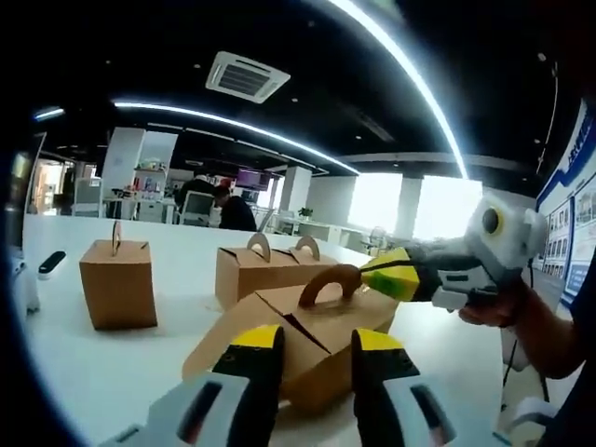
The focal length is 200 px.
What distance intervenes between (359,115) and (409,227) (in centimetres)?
283.4

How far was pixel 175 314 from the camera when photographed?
0.21m

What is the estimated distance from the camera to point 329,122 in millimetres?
3040

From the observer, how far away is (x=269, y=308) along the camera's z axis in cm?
14.1

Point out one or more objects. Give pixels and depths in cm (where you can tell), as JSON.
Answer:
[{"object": "arched handle", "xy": [326, 277], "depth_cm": 14.8}, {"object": "brown paper box", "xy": [307, 321], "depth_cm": 12.8}, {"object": "white table", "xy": [101, 372]}]

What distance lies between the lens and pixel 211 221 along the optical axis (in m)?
2.43

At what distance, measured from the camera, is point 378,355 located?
0.08 metres

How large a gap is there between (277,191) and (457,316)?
5787 mm

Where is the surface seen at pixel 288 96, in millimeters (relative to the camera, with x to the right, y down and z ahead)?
(-358, -2130, 2338)

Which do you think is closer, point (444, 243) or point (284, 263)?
point (444, 243)

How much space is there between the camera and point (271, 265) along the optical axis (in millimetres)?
256

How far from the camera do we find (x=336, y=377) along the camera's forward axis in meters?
0.11

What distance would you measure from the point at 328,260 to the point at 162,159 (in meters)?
3.93

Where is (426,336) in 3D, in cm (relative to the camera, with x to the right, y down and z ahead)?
(19.7, 16.7, 26.9)

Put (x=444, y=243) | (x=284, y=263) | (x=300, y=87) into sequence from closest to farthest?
(x=444, y=243), (x=284, y=263), (x=300, y=87)

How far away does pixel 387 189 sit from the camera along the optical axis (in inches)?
183.96

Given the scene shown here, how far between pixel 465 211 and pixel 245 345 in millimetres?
4748

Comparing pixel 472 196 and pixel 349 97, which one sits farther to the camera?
pixel 472 196
